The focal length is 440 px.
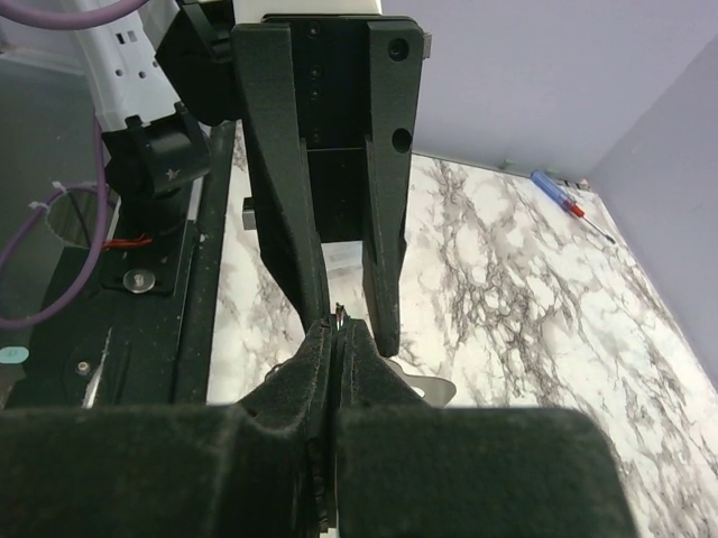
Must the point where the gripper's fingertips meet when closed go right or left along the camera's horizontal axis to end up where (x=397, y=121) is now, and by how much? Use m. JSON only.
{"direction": "right", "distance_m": 0.019}

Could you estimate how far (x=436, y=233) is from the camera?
65.3 centimetres

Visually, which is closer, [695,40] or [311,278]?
[311,278]

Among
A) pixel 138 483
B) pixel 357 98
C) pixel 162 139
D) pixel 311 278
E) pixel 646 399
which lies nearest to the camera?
pixel 138 483

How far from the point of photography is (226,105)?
275mm

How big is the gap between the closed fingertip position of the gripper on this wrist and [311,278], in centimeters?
2.3

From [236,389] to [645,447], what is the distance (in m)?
0.50

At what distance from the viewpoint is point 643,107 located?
79.9cm

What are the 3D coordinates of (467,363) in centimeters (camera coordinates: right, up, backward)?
(12.6, -11.0, -53.0)

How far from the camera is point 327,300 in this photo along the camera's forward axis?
0.527ft

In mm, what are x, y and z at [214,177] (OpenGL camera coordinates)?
(-197, 126, -584)

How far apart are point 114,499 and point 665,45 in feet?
3.06

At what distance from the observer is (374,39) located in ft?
0.52

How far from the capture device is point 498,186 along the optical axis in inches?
30.74

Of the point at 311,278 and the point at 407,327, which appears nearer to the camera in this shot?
the point at 311,278

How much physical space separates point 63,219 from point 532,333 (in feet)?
1.92

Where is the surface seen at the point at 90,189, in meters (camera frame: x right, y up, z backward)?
(-0.313, 0.095, -0.501)

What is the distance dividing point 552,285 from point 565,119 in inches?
13.52

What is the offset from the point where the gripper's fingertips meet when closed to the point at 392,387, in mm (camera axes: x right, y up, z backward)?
(12, -3, 63)

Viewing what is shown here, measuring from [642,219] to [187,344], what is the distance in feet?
2.60

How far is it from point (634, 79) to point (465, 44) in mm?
322

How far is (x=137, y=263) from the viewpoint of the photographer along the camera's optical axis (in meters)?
0.46

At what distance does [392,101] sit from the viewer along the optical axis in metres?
0.17

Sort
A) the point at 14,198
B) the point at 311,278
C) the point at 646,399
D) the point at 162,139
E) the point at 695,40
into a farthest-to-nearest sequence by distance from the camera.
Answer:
the point at 695,40 > the point at 646,399 > the point at 14,198 > the point at 162,139 > the point at 311,278

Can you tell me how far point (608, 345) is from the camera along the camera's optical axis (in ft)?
2.06

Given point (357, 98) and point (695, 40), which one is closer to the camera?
point (357, 98)

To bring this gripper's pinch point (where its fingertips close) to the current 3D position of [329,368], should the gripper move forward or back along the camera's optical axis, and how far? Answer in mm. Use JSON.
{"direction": "back", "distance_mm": 51}
